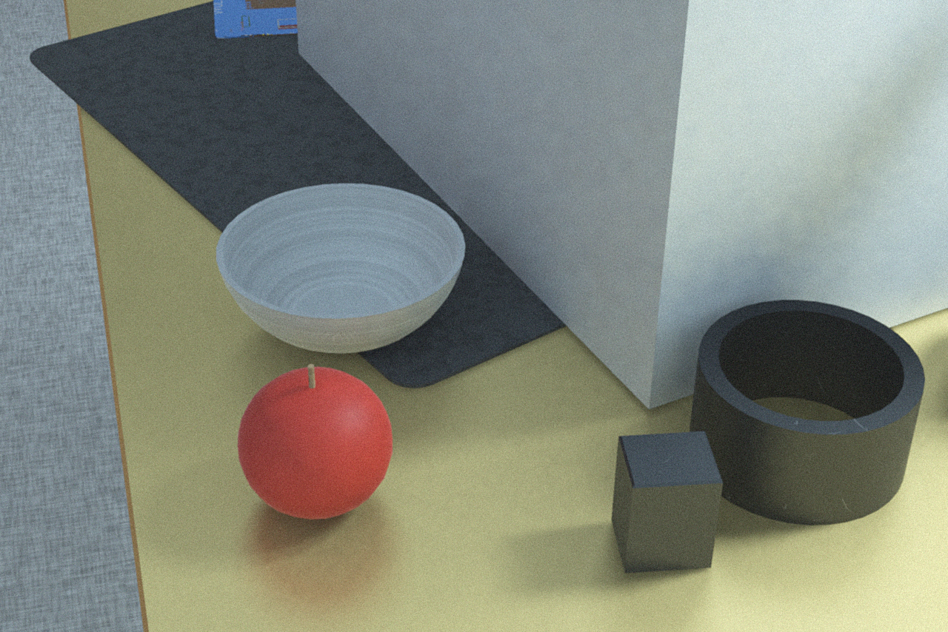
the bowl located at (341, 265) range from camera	30 inches
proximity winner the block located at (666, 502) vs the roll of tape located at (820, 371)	The block
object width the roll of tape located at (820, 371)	4 inches
